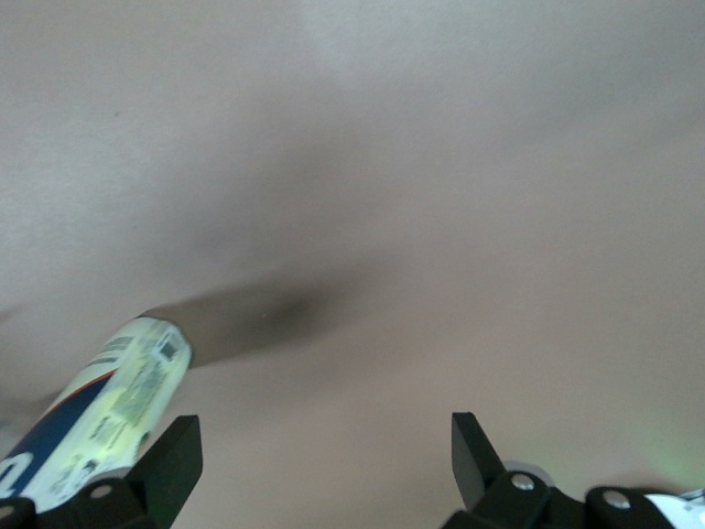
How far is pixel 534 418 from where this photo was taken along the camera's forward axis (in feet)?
1.488

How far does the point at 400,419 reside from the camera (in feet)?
1.488

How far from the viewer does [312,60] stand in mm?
301

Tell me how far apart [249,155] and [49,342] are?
279mm

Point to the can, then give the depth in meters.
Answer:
[98,413], 0.294 meters

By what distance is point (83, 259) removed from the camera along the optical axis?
1.218 ft

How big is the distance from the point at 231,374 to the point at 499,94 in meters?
0.348

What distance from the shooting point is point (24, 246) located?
0.366 meters

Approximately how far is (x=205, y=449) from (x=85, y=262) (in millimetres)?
242

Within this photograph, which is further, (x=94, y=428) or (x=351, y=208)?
(x=351, y=208)

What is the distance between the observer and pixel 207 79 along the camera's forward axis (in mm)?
307

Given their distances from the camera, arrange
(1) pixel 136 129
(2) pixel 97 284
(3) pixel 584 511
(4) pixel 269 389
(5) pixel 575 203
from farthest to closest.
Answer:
1. (4) pixel 269 389
2. (2) pixel 97 284
3. (5) pixel 575 203
4. (1) pixel 136 129
5. (3) pixel 584 511

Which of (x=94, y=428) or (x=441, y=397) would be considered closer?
(x=94, y=428)

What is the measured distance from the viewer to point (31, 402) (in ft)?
1.449

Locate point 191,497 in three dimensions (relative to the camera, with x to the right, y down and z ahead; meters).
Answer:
(-0.198, 0.280, 0.511)

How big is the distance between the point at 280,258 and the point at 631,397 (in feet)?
1.271

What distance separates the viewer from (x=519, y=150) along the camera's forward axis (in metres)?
0.329

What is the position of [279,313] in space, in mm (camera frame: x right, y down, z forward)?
(-70, 44, 395)
